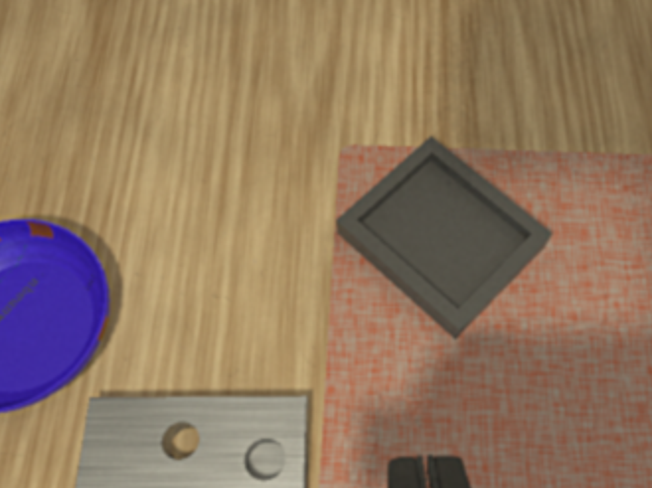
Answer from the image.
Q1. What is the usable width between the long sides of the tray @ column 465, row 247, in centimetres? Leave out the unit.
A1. 6.0

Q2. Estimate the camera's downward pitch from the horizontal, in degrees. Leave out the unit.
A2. 64

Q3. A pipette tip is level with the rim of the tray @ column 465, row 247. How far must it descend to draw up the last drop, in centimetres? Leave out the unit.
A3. 0.8

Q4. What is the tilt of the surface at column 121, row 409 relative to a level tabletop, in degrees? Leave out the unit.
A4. 0

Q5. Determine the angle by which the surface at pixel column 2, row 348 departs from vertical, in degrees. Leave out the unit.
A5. 90

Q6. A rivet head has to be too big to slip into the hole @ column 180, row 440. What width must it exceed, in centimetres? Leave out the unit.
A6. 1.7

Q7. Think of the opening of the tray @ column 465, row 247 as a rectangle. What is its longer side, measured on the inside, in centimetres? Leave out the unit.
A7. 7.2

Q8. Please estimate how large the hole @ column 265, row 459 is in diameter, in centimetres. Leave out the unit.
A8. 1.9

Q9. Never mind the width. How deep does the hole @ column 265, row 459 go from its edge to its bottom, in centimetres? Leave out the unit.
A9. 1.2

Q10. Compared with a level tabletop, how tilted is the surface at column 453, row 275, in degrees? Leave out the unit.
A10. 0

